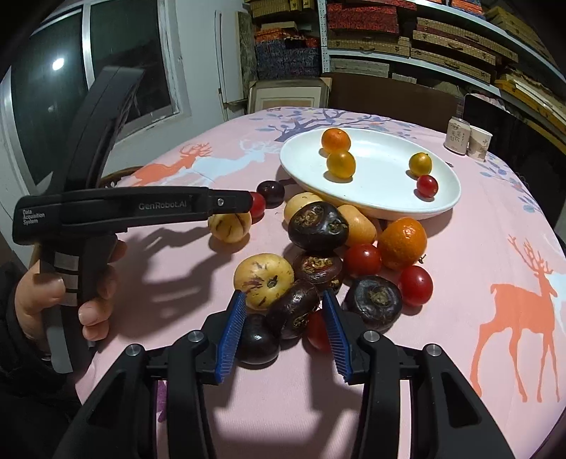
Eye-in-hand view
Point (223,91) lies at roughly 130.4 cm from the camera.
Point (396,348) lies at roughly 6.6 cm from the camera.
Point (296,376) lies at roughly 11.9 cm from the camera.
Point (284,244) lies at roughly 20.5 cm from the camera.
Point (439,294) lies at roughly 14.9 cm from the camera.
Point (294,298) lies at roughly 11.8 cm from the camera.
